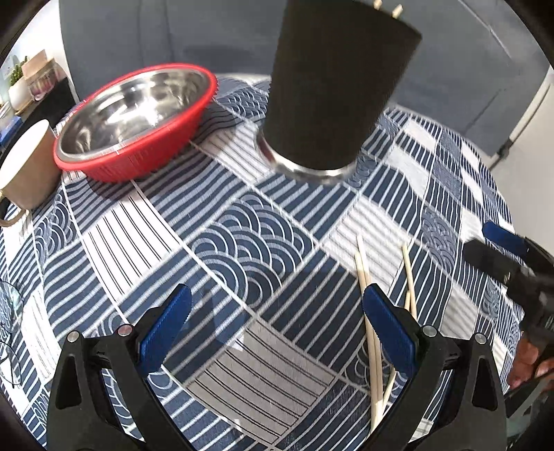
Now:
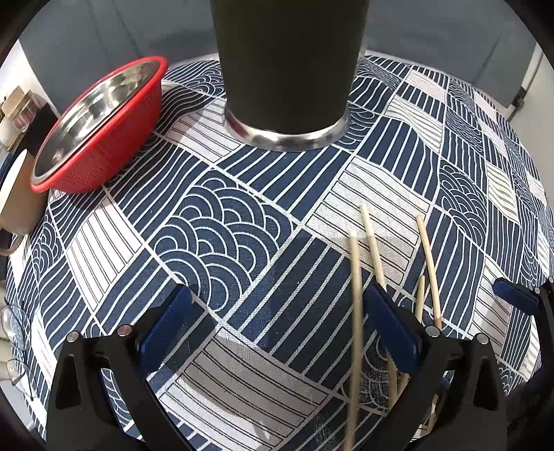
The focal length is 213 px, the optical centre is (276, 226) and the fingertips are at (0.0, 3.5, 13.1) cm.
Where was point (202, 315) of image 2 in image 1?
[238, 310]
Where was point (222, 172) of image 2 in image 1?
[259, 194]
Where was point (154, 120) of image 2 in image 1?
[193, 131]
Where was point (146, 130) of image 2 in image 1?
[189, 138]
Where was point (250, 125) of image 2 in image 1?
[283, 155]
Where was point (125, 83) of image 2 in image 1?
[167, 83]
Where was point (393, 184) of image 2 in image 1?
[387, 220]
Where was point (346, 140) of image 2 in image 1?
[353, 180]
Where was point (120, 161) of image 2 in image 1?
[157, 162]
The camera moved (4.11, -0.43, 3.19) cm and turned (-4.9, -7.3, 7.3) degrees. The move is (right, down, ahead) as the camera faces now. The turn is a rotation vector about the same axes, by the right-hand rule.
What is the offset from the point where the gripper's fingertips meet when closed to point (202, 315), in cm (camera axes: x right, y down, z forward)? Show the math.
In image 1: (238, 310)
Lens distortion: too large to triangulate
Estimated depth ≈ 10.9 cm
Right of the camera ≈ -4.2 cm
Down from the camera ≈ 5.1 cm
From the fingertips = (right, down, depth) − fingertips = (-4.2, 5.1, 10.9) − (0.0, 3.5, 13.1) = (-4.2, 1.6, -2.2) cm
Would closing now pinch that exact spot? maybe
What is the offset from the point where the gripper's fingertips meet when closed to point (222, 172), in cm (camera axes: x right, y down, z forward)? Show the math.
In image 1: (259, 194)
Lens distortion: small
Without the rotation = (259, 194) rotated by (4.9, 7.3, -7.3) degrees = (281, 176)
Disparity in x = 281 − 222 = 59 px
Pixels from centre = 281 − 276 = 5 px
Depth = (focal length × move right − pixels from centre × move ahead) / disparity = (213 × 4.11 − 5 × 3.19) / 59 = (875.43 − 15.95) / 59 = 859.48 / 59 = 14.6 cm
Right of the camera ≈ -3.9 cm
Down from the camera ≈ -3.8 cm
From the fingertips = (right, down, depth) − fingertips = (-3.9, -3.8, 14.6) − (0.0, 3.5, 13.1) = (-3.9, -7.3, 1.5) cm
Would closing now pinch that exact spot? no
